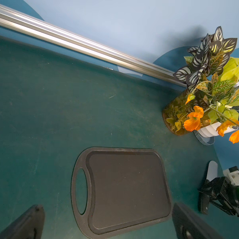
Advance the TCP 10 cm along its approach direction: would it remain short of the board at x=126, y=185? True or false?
true
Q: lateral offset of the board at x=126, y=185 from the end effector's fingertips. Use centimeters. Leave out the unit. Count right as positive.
+4.9
